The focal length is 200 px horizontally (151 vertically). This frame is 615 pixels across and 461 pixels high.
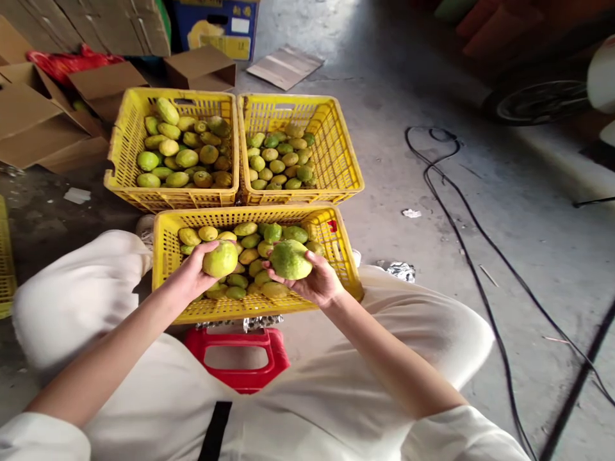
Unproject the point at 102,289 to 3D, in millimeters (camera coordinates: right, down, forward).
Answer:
(-294, 115, 219)

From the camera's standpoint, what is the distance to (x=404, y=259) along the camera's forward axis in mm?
942

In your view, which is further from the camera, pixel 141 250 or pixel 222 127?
pixel 222 127

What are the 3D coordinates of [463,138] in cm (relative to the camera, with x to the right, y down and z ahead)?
(76.9, -63.6, 132.4)

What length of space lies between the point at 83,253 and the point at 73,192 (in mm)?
613

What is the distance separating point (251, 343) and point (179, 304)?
41.7 cm

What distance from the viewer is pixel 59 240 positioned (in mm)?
507

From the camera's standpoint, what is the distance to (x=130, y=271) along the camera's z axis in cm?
32.2

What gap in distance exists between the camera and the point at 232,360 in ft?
1.931

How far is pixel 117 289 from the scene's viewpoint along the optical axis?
24.6cm

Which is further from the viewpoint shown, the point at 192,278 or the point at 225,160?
the point at 225,160

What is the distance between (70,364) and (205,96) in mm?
878

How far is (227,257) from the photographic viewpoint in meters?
0.262

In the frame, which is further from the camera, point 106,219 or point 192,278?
point 106,219

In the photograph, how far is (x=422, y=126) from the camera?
4.171 feet

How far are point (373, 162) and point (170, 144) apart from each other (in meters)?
0.886

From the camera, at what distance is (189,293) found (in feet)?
0.797

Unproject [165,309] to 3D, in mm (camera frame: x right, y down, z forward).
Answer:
(-182, 139, 219)

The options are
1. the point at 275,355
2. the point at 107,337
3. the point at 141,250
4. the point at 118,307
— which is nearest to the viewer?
the point at 107,337

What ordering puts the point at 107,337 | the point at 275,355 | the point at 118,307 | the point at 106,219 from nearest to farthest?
the point at 107,337
the point at 118,307
the point at 275,355
the point at 106,219

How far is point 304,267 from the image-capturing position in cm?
28.5

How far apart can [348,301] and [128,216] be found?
82.0 centimetres

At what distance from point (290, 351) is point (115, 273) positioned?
62.5 centimetres
